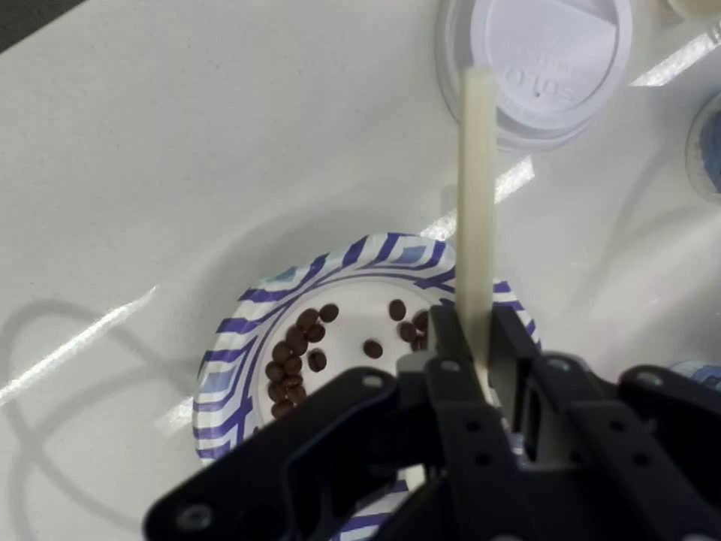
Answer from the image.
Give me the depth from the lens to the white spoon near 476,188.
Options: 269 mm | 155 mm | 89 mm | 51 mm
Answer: 155 mm
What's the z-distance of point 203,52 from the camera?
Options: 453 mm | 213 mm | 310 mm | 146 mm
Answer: 213 mm
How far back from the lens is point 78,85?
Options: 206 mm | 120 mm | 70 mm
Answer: 206 mm
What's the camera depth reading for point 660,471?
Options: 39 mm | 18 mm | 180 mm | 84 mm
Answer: 84 mm
